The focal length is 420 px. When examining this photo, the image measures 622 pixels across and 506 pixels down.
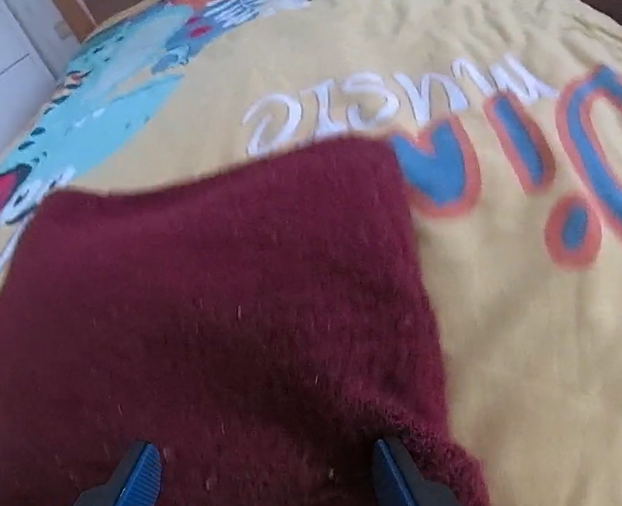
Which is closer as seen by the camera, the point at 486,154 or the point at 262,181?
the point at 262,181

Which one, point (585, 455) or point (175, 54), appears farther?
point (175, 54)

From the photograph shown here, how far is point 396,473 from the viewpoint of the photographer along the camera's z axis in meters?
0.087

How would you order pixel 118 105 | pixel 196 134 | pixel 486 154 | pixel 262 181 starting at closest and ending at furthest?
1. pixel 262 181
2. pixel 486 154
3. pixel 196 134
4. pixel 118 105

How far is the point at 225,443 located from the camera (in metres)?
0.113

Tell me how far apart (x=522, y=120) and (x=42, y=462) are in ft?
1.090

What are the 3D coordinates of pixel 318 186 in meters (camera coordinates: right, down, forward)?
(0.003, -0.027, 0.171)

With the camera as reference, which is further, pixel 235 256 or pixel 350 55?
pixel 350 55

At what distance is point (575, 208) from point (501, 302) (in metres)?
0.078

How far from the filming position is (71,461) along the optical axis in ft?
0.390

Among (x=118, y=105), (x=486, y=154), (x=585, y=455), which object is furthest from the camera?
(x=118, y=105)

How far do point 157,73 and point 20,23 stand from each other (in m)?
1.475

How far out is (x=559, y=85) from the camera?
292 mm

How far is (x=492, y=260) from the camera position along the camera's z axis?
182mm

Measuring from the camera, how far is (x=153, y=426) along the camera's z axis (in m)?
0.120

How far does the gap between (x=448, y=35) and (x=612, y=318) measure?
396 mm

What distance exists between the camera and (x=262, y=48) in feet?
1.843

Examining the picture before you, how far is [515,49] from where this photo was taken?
366mm

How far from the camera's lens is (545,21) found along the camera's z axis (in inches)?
17.03

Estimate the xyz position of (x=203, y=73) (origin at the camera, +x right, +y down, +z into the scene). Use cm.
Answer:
(-14.6, -26.5, 56.0)

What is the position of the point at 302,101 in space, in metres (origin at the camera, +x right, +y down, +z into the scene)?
(-0.005, -0.140, 0.371)

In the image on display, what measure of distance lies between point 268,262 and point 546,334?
0.371ft
